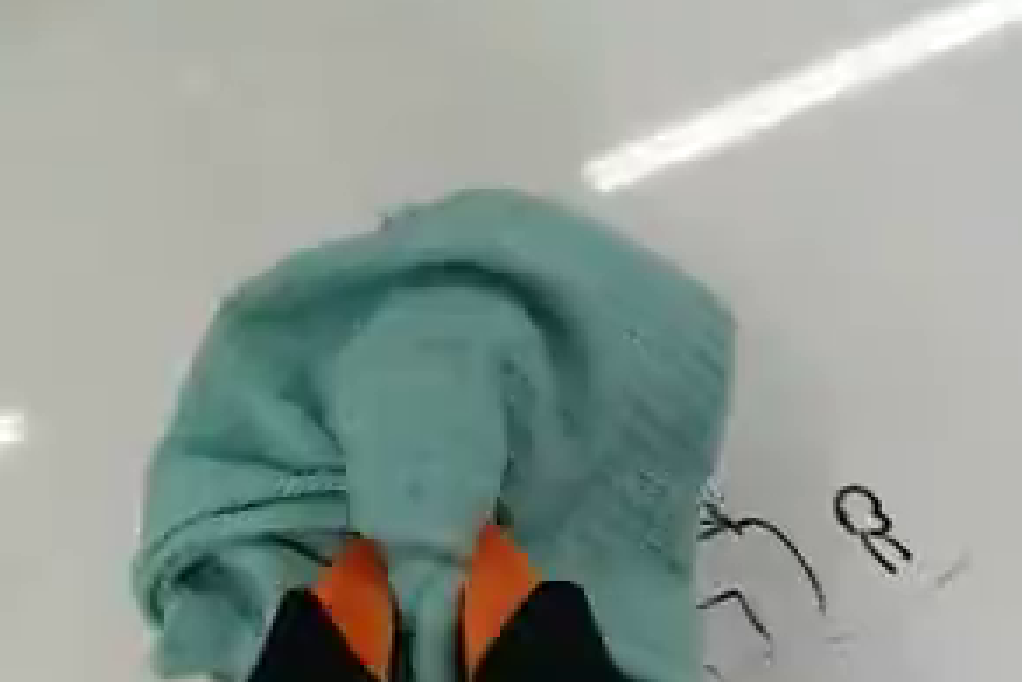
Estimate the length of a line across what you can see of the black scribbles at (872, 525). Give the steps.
True size ≈ 3.5 cm
Endpoints: (840, 489), (912, 569)
Size in pixels = sqrt((912 - 840)^2 + (569 - 489)^2) = 108 px
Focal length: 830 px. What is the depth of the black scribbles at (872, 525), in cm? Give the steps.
Depth = focal length * true size / size in pixels = 830 * 3.5 / 108 = 26.9 cm
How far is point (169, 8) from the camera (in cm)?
36.2
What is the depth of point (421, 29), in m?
0.343
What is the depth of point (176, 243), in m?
0.338
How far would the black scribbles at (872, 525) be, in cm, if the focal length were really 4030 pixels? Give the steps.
Depth = focal length * true size / size in pixels = 4030 * 3.5 / 108 = 130.6 cm
